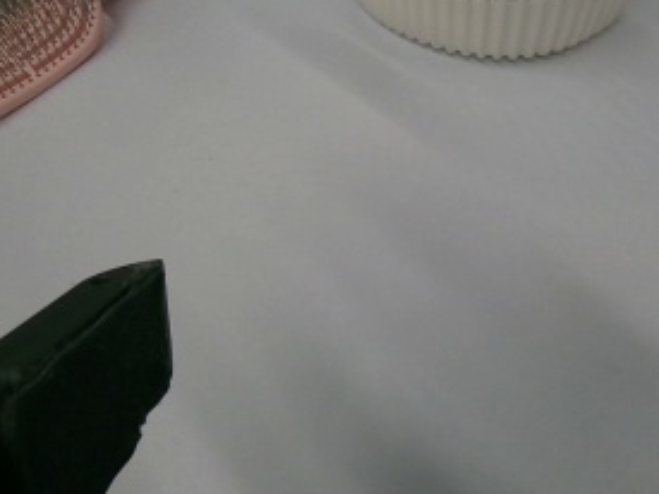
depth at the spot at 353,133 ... 22 centimeters.
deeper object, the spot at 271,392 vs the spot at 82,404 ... The spot at 271,392.
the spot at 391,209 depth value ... 20 centimeters.
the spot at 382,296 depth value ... 18 centimeters.
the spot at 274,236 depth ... 20 centimeters.
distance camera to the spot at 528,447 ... 14 centimeters.
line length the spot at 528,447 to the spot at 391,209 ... 9 centimeters.
